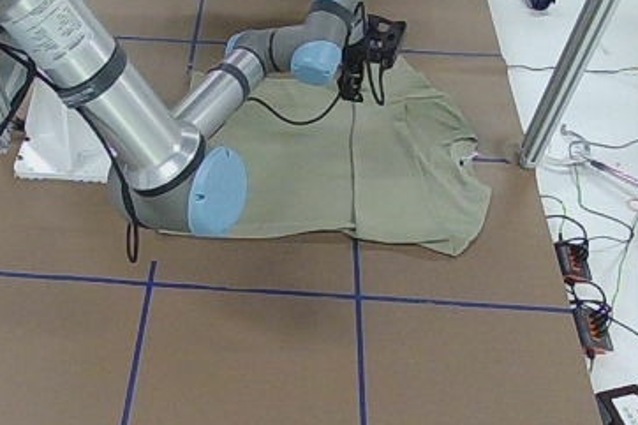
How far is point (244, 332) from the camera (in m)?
1.191
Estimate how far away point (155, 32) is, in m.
1.733
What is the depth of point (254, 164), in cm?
144.5
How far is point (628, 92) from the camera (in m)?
1.771
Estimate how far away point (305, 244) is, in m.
1.311
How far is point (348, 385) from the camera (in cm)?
112.9
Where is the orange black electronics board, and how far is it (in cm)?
(573, 260), 137.4 cm
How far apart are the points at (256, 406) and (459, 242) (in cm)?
54.5
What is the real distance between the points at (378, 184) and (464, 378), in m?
0.484
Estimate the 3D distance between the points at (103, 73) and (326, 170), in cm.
81.5
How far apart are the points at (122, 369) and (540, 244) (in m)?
0.863
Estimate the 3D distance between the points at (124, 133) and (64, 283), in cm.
55.5
